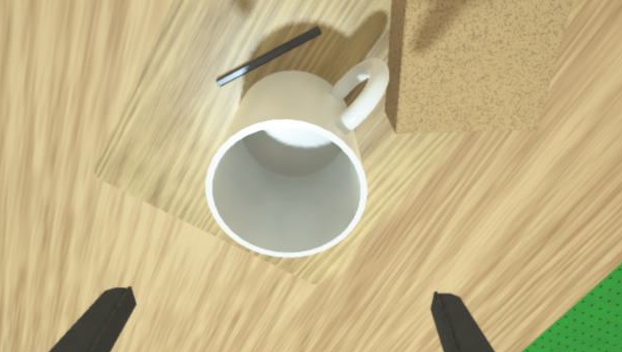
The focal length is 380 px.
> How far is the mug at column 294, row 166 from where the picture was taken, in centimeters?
Roughly 28.7 cm
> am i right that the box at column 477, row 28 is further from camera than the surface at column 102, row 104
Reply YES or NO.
NO
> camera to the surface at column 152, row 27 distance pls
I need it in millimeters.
Roughly 245 mm
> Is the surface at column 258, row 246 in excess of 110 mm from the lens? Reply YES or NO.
YES
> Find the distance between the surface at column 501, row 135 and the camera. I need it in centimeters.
Roughly 27.9 cm
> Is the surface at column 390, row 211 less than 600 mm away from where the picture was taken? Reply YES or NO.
YES
